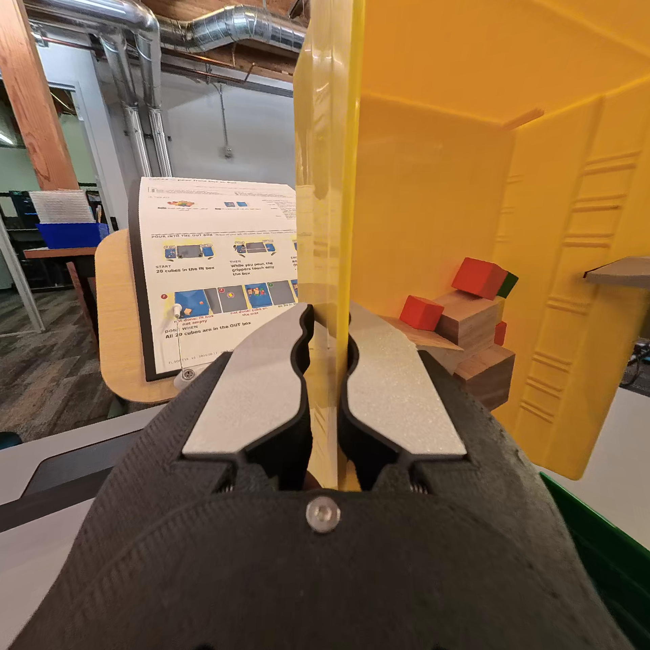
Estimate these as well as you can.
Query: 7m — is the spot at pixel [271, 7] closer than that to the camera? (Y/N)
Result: Y
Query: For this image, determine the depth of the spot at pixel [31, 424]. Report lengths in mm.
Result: about 1550mm
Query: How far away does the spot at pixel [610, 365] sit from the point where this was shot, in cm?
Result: about 18.4cm
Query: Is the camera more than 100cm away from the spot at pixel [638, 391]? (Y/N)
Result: Y
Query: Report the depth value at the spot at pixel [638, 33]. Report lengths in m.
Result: about 0.145m
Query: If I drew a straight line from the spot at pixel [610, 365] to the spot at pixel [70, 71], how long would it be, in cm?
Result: about 436.9cm
